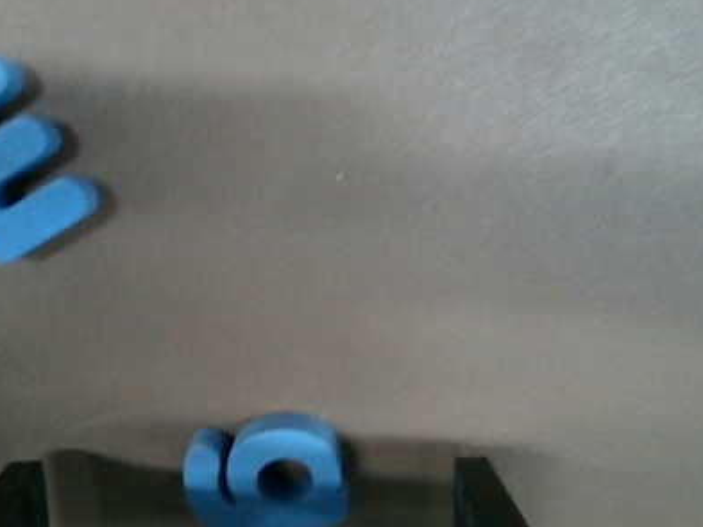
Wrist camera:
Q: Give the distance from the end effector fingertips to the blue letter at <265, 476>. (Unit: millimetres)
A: 17 mm
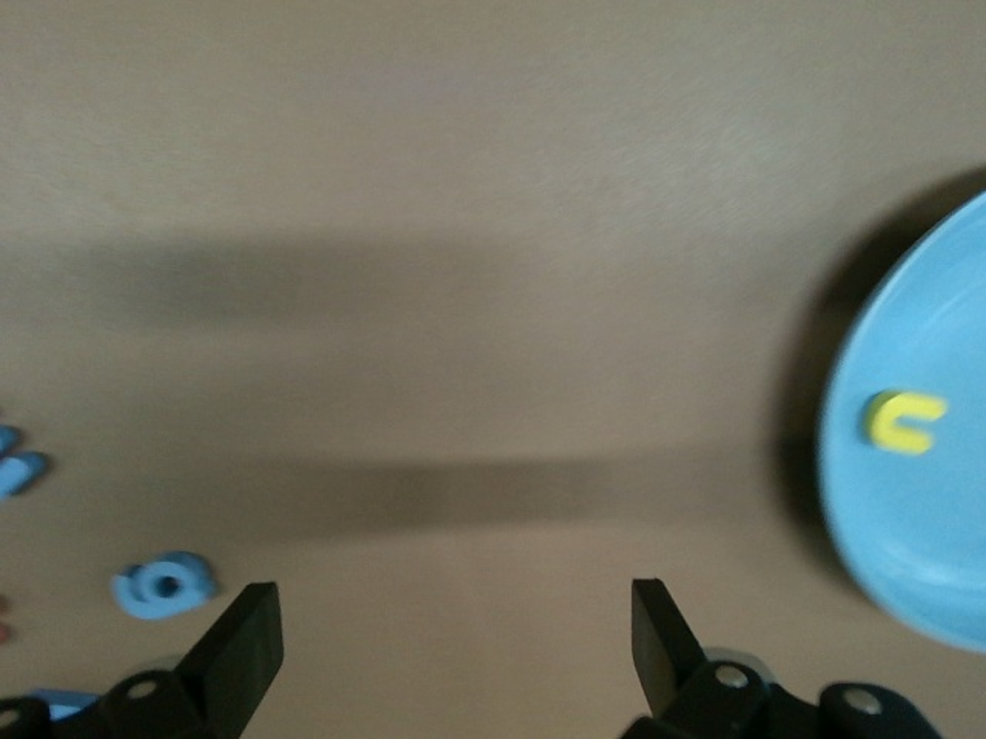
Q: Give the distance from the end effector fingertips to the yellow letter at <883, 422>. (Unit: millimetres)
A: 181 mm
